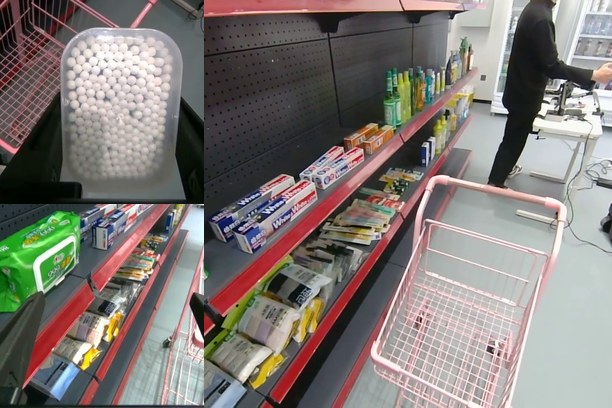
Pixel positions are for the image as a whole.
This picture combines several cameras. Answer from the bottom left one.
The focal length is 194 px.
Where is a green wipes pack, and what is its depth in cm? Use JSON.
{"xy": [35, 254], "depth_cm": 29.8}
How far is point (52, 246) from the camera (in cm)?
32.4
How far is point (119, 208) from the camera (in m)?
0.57
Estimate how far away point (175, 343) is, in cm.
137.1
